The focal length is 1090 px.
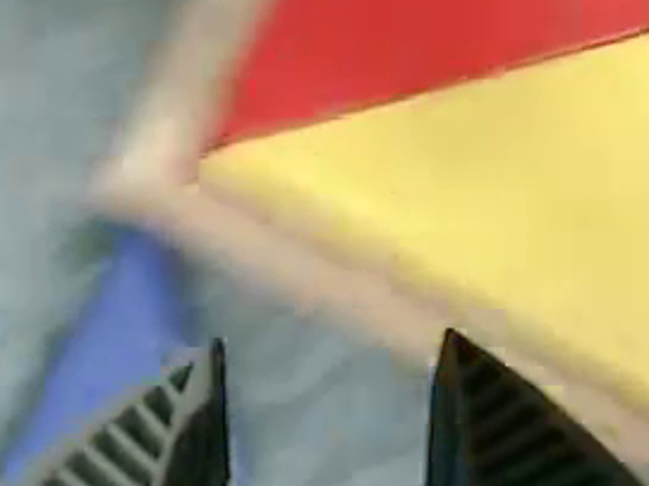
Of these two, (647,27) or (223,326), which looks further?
(223,326)

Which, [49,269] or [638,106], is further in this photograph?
[49,269]

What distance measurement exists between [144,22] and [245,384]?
5.9 cm

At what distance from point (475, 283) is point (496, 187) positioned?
0.016 m

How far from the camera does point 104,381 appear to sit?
0.172 metres

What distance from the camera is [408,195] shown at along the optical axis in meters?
0.161

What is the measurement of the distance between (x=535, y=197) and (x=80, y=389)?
77mm

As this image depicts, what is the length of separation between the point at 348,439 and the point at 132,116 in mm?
62

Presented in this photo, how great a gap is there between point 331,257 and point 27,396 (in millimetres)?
57

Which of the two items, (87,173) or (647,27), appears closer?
(647,27)

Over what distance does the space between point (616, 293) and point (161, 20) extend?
80mm

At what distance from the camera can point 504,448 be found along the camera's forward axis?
0.108 metres

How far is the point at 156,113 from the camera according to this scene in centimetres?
16.3

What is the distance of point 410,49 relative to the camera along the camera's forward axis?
15.5 cm

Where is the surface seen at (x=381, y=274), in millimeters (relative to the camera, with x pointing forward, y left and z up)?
(166, -9, -5)

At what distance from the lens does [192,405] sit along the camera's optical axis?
0.112 m

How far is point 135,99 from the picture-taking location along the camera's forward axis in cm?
16.8

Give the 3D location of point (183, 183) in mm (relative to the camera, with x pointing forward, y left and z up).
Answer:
(163, 21, 9)

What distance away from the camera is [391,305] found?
16.7 cm

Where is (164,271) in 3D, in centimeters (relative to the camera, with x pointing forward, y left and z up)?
(17.0, 2.5, -0.4)

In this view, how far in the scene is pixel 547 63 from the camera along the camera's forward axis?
153mm
